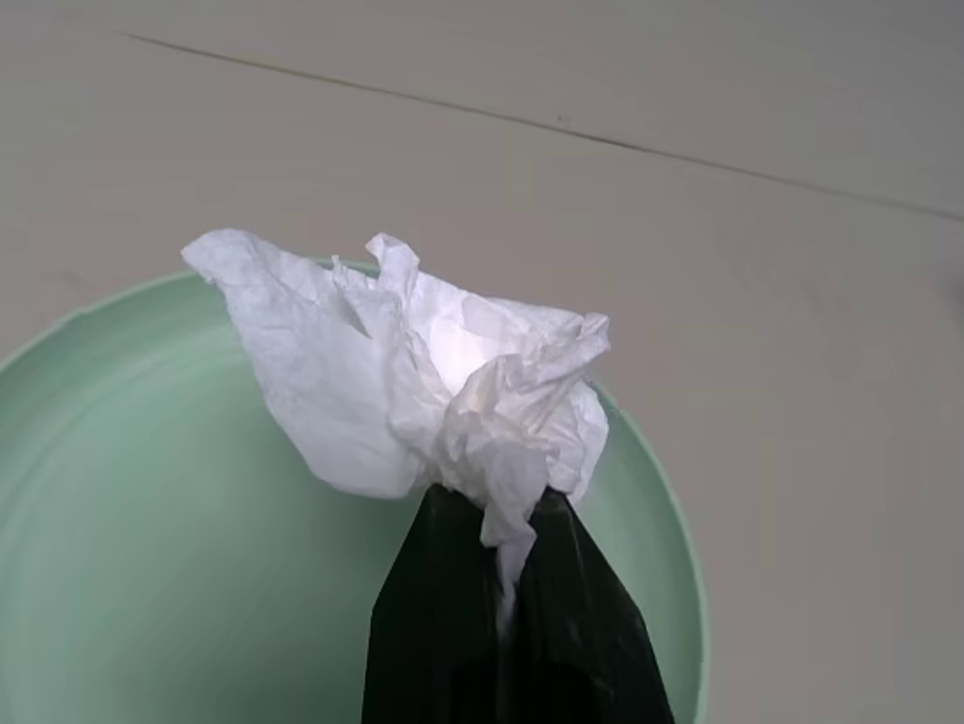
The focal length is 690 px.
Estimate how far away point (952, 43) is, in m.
0.454
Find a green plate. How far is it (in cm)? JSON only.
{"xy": [118, 593], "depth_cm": 17.4}
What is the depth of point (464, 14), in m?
0.386
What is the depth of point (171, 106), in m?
0.306
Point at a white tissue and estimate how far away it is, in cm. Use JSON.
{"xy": [404, 382], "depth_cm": 11.3}
